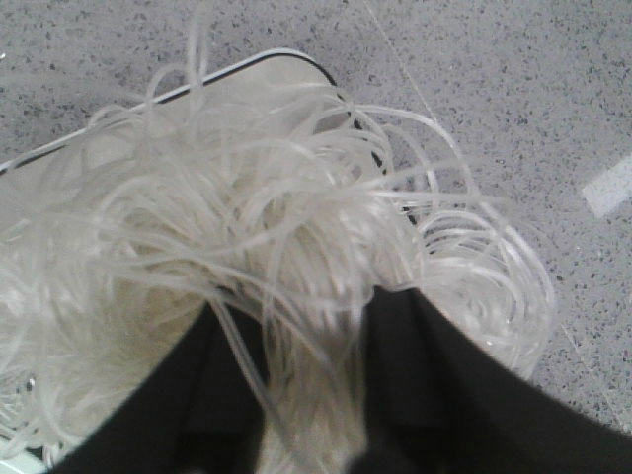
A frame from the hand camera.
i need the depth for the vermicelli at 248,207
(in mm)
119 mm

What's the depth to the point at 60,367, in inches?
5.1 in

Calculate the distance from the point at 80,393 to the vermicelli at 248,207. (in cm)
6.8 cm

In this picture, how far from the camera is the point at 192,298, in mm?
116 mm

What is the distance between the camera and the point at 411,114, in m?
0.230 m

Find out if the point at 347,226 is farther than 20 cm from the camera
no

